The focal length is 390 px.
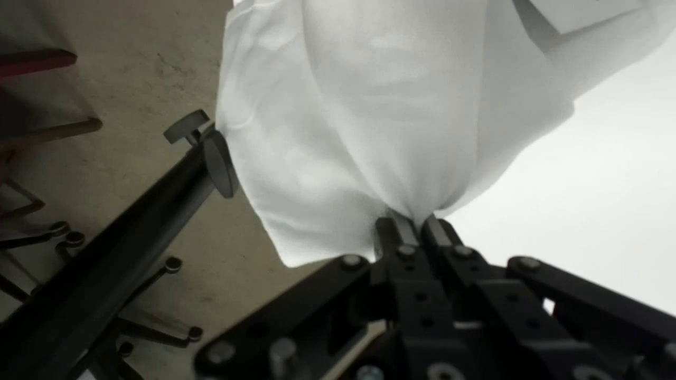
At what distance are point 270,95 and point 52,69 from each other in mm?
1554

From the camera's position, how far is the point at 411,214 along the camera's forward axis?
6.20 inches

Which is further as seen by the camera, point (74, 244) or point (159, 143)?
point (74, 244)

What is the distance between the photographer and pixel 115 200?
1.592 meters

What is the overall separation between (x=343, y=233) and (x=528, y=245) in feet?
1.510

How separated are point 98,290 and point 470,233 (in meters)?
0.477

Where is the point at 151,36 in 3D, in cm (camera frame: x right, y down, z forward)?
(-59.6, -49.2, 123.1)

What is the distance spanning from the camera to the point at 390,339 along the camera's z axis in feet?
0.308

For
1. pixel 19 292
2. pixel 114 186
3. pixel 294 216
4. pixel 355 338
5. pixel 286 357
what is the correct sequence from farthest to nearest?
pixel 19 292
pixel 114 186
pixel 294 216
pixel 355 338
pixel 286 357

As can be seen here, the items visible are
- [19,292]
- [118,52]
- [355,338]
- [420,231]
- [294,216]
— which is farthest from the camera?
[19,292]

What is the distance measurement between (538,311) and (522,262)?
30 millimetres

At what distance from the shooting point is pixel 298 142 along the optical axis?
0.575ft

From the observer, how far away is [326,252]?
6.99 inches

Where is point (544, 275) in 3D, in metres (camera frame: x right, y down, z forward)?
(0.062, 0.025, 0.116)

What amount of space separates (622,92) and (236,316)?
67.05 inches

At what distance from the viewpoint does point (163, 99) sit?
1336 millimetres

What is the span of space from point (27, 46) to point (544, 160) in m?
1.625

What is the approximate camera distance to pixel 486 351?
0.090 metres

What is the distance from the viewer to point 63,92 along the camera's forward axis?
1383mm

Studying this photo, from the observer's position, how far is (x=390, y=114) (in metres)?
0.161

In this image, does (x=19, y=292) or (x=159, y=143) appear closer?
(x=159, y=143)

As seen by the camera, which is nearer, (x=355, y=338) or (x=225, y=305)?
(x=355, y=338)

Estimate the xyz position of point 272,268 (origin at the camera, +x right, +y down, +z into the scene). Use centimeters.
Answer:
(-27.4, 31.9, 160.5)
